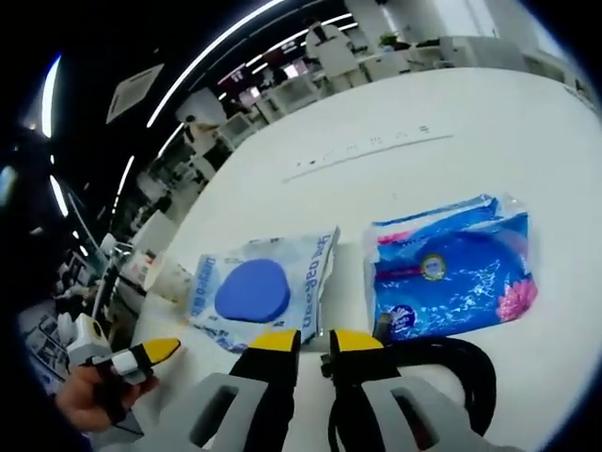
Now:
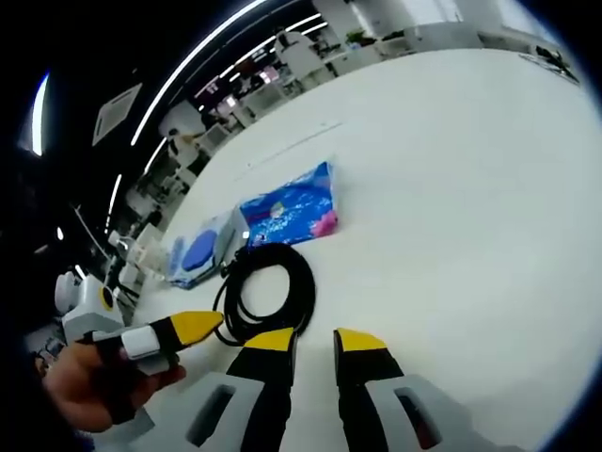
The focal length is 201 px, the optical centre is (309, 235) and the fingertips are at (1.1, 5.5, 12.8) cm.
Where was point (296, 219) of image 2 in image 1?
[469, 291]
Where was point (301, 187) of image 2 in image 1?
[473, 238]
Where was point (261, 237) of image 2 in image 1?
[406, 313]
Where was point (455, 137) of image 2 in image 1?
out of view
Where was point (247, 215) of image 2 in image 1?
[382, 269]
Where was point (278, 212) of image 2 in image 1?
[436, 271]
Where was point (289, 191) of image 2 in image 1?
[451, 240]
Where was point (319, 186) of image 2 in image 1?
[503, 244]
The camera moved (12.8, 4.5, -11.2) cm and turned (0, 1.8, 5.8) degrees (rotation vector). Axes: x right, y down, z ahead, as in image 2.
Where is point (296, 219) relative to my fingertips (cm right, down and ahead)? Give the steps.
Match in image 1: (469, 291)
Lens distortion: too large to triangulate
Depth by eye ≈ 22.0 cm
Right of the camera = (x - centre x) × depth / focal length = (296 - 309) × 22.0 / 201 = -1.4 cm
Down from the camera = (y - centre y) × depth / focal length = (219 - 235) × 22.0 / 201 = -1.8 cm
From the fingertips = (right, down, depth) - fingertips = (-1.4, -1.8, 22.0) - (1.1, 5.5, 12.8) = (-2.5, -7.3, 9.2) cm
Is that point where the fingertips would close? no
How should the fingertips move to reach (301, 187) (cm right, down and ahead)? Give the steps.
Match in image 1: (473, 238)
Lens distortion: too large to triangulate
Depth by eye ≈ 23.0 cm
Right of the camera = (x - centre x) × depth / focal length = (301 - 309) × 23.0 / 201 = -0.9 cm
Down from the camera = (y - centre y) × depth / focal length = (187 - 235) × 23.0 / 201 = -5.5 cm
From the fingertips = (right, down, depth) - fingertips = (-0.9, -5.5, 23.0) - (1.1, 5.5, 12.8) = (-2.0, -11.0, 10.2) cm
Is that point where the fingertips would close? no
